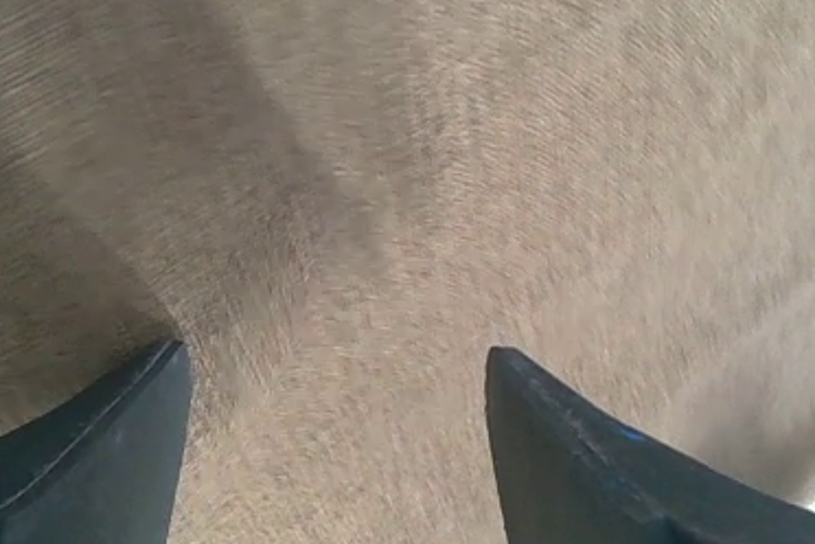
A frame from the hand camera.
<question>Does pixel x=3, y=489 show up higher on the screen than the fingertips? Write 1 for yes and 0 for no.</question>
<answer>0.</answer>
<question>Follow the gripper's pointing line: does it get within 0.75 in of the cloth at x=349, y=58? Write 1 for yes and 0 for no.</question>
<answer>0</answer>
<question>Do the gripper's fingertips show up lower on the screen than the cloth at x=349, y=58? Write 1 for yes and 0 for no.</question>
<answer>1.</answer>
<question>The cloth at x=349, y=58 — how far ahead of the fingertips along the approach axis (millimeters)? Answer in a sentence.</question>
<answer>Counting only the direction the gripper points, the cloth at x=349, y=58 is ahead of the jaw tips by 30 mm.</answer>
